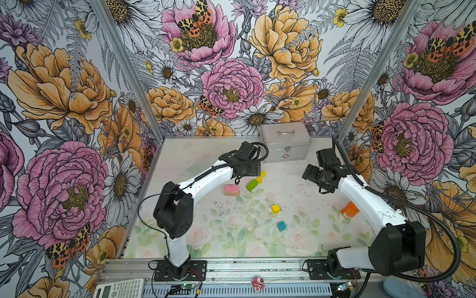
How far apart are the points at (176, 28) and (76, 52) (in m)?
0.375
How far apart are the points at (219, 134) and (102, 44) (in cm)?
72.0
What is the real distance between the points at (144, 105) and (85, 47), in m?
0.395
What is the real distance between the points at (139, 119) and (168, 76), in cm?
28.5
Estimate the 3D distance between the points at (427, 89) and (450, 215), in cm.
44.4
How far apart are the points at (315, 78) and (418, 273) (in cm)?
93.9
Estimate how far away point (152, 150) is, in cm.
117.6
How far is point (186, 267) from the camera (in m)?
0.664
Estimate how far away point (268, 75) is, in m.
0.965
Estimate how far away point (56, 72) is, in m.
0.570
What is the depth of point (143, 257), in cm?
79.0
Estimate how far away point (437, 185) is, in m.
0.656
